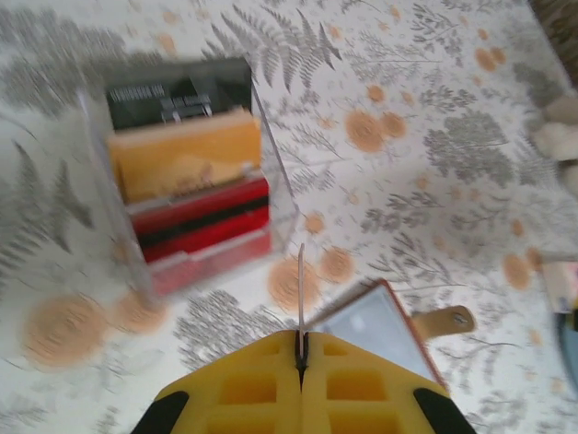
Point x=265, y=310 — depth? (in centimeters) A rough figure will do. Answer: 25 centimeters
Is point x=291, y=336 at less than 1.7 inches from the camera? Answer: no
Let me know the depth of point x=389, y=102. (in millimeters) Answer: 383 millimeters
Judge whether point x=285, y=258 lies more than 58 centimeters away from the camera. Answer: no
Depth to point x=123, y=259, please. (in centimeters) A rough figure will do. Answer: 23 centimeters
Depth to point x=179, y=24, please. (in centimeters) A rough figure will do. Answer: 31 centimeters
